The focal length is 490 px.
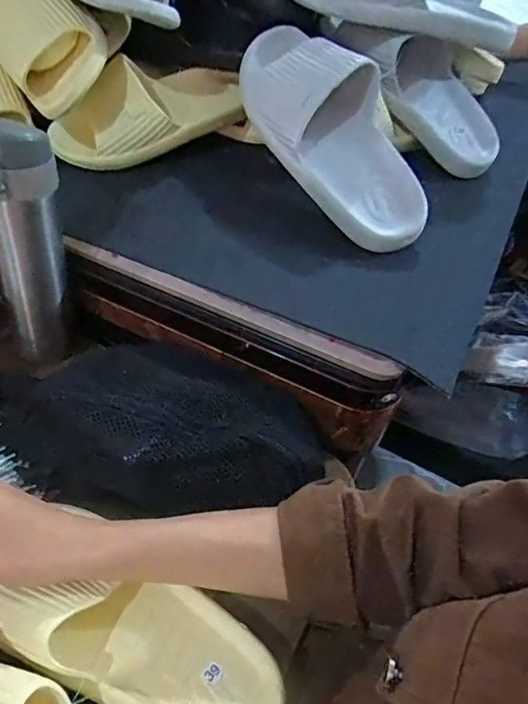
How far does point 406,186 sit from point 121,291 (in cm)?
30.2

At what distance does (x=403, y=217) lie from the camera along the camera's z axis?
50.8 cm

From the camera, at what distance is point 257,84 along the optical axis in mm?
547

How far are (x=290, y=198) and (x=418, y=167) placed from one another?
8.10 inches

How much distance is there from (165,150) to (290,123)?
155 millimetres

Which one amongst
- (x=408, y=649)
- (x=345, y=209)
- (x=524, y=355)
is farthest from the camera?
(x=524, y=355)

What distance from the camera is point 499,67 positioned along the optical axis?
0.680 m

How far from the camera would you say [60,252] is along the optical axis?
1.525 feet

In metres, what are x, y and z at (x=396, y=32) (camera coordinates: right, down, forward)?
(0.142, -0.347, 0.585)

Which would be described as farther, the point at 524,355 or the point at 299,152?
the point at 524,355

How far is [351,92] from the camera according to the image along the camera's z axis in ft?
1.706

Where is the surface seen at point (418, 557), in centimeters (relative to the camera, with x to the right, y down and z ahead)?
(9.6, 13.2, 31.0)

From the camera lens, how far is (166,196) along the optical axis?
22.04 inches

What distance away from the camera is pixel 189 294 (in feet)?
1.484

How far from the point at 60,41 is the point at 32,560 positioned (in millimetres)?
518

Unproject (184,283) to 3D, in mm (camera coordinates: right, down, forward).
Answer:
(-75, -60, 454)

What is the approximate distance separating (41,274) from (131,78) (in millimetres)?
255

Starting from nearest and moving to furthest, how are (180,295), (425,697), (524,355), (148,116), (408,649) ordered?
(425,697)
(408,649)
(180,295)
(148,116)
(524,355)

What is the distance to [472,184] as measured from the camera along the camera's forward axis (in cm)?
63.6

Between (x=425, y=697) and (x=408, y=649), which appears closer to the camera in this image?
(x=425, y=697)

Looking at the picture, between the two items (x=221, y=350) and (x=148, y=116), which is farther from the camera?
(x=148, y=116)

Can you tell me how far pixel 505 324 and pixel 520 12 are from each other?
34.23 inches

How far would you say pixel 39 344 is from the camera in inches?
19.60
